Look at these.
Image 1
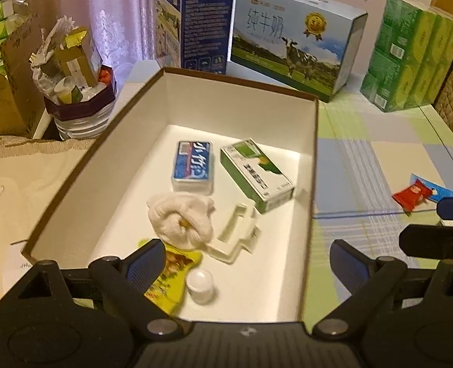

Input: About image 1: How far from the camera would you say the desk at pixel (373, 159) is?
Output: 48.7 cm
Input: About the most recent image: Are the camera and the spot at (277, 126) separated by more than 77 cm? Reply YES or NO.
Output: NO
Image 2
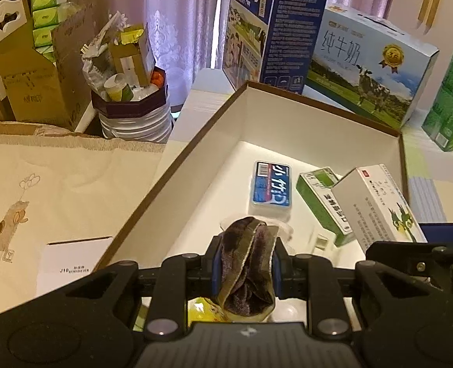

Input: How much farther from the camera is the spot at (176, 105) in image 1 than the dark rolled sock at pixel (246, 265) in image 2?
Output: 35.0 cm
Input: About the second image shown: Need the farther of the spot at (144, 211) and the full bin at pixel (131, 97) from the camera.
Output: the full bin at pixel (131, 97)
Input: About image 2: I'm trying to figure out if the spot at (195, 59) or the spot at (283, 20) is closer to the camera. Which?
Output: the spot at (283, 20)
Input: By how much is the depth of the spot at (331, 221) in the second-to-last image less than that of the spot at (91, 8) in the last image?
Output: 56.8 cm
